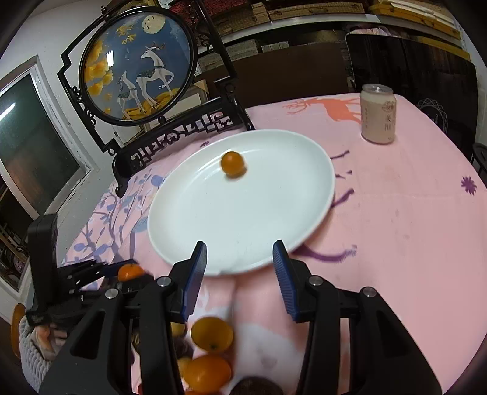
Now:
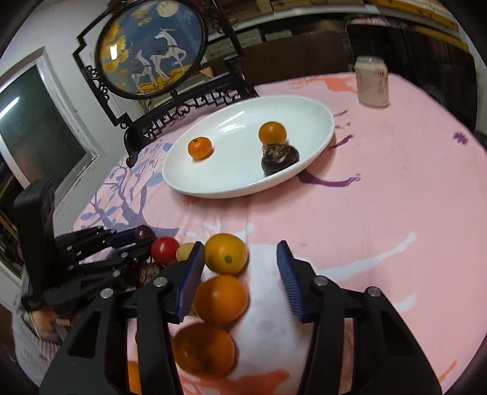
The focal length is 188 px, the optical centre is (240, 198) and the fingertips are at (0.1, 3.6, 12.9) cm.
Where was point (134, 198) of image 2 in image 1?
[124, 242]
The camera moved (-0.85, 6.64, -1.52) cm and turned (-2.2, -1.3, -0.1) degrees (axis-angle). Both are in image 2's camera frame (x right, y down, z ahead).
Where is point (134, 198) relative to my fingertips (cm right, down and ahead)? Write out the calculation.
Same point in image 1: (124, 242)
Lens distortion: too large to triangulate
Depth by eye ≈ 29.9 cm
Right of the camera ≈ -19.1 cm
Down from the camera ≈ -0.1 cm
Offset = (right, down, depth) - fingertips = (-19.1, -0.1, 29.9) - (0.1, 3.6, 12.9) = (-19.2, -3.7, 17.0) cm
Would closing now pinch that exact spot? no
